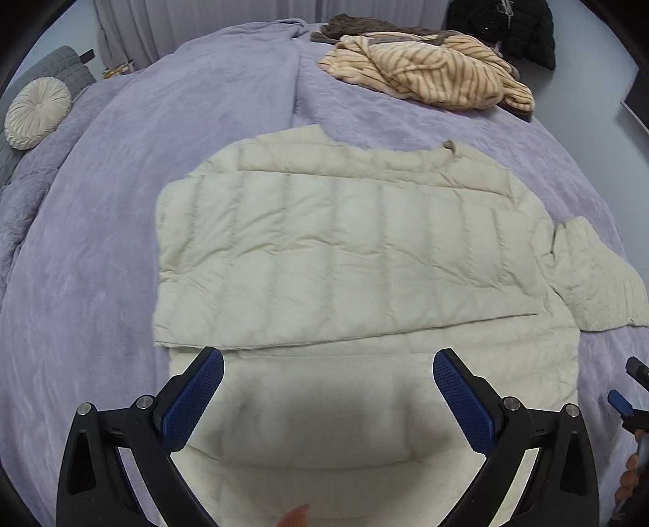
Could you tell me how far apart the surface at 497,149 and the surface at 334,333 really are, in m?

0.42 meters

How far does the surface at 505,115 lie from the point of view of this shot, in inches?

16 inches

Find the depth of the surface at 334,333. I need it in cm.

18 centimeters

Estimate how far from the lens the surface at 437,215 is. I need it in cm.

22 centimeters

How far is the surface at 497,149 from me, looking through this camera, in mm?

320 millimeters

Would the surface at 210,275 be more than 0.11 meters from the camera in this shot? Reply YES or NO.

YES

